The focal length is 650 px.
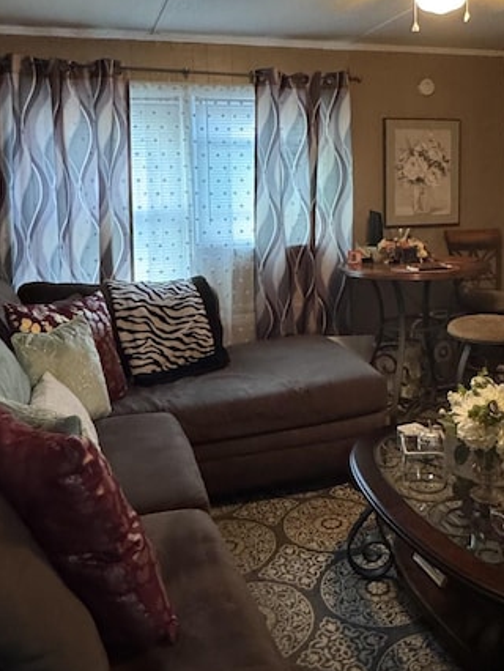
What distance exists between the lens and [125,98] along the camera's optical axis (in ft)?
11.8

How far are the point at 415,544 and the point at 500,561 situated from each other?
8.7 inches

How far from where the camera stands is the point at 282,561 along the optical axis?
260 centimetres

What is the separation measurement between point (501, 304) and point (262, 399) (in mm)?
1907

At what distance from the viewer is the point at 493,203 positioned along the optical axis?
4.35m

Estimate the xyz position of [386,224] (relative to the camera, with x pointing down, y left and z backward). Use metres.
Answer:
(-0.75, -0.91, -4.22)

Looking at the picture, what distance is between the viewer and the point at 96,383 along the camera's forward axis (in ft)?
8.94

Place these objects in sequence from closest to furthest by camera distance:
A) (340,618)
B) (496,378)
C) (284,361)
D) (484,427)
(484,427) → (340,618) → (284,361) → (496,378)

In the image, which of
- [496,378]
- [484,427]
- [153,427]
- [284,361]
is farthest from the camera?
[496,378]

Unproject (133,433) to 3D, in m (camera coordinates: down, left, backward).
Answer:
(0.36, 0.44, -2.62)

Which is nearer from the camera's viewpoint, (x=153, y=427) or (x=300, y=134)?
(x=153, y=427)

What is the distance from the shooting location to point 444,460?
83.7 inches

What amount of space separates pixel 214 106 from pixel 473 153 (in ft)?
5.96

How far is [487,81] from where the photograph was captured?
414 cm

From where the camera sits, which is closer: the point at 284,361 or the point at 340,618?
the point at 340,618

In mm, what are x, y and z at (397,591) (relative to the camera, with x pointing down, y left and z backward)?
(884, -521, -2368)

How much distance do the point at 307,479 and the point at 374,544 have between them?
2.03ft

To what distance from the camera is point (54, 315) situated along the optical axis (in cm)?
293

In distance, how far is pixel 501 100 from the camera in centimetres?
418

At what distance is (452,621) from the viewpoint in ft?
6.22

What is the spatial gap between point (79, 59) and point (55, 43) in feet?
0.47

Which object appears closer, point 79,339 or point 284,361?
point 79,339

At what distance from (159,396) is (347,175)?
1.88 m
